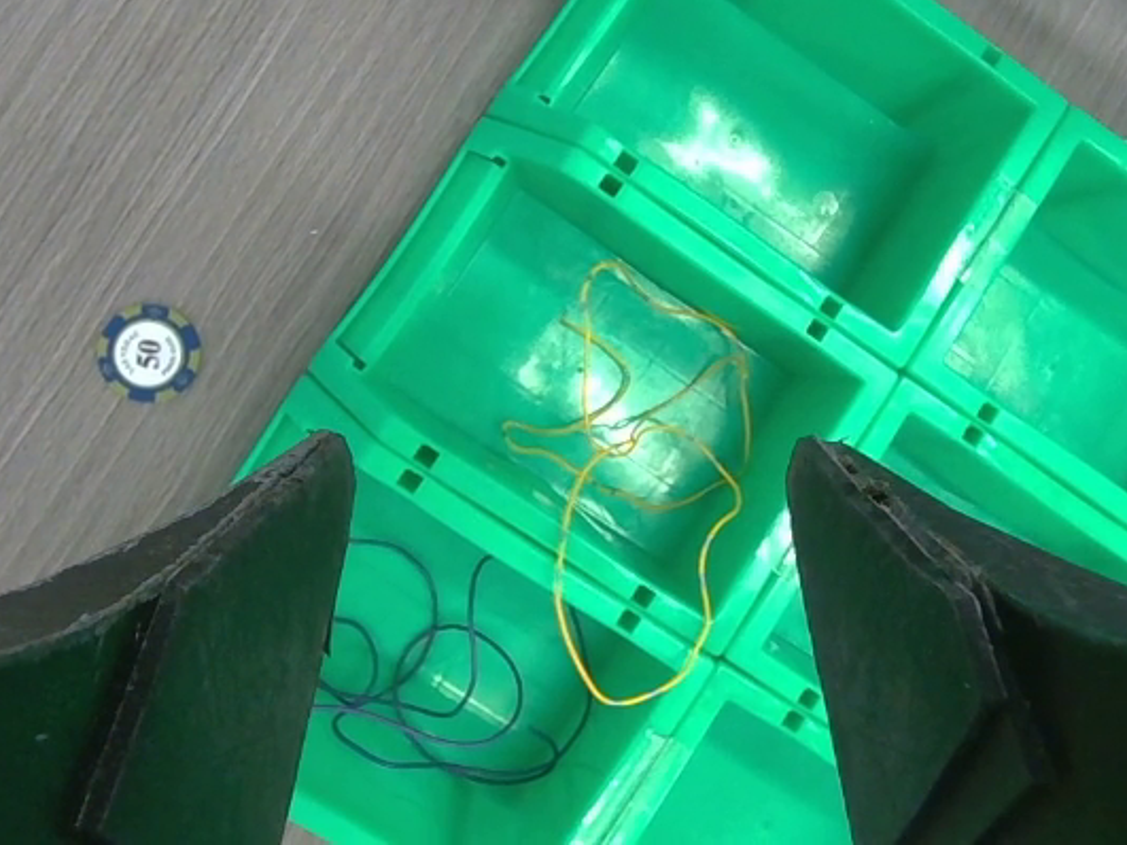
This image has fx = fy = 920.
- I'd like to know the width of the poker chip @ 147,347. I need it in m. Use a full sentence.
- The poker chip @ 147,347 is roughly 0.041 m across.
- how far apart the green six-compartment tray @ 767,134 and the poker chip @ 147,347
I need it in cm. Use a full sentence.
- The straight-line distance between the green six-compartment tray @ 767,134 and the poker chip @ 147,347 is 27.6 cm.
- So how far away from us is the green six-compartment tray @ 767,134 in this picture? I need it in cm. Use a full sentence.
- The estimated depth of the green six-compartment tray @ 767,134 from the camera is 40.3 cm.
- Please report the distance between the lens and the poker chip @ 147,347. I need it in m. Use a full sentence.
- The poker chip @ 147,347 has a depth from the camera of 0.372 m.
